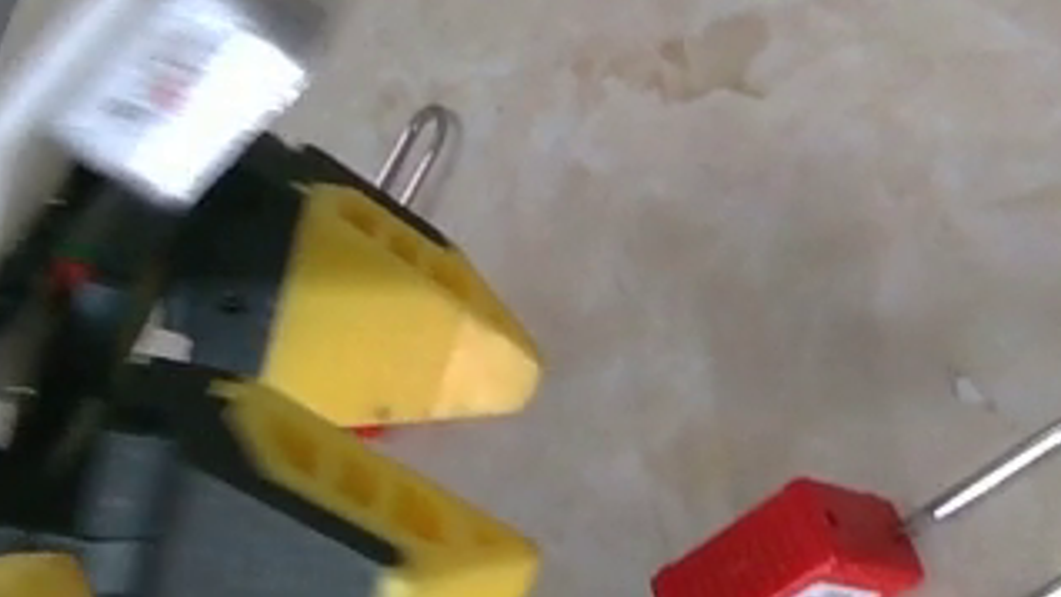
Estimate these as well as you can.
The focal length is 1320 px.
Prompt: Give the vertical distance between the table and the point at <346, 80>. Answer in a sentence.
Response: Relative to the table, the height of the point at <346, 80> is 0.0 cm.

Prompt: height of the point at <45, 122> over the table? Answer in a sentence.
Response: The point at <45, 122> is 19.3 cm above the table.

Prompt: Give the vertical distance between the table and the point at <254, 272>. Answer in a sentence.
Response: Relative to the table, the height of the point at <254, 272> is 12.5 cm.

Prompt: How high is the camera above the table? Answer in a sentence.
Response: The camera is 27.4 cm above the table.

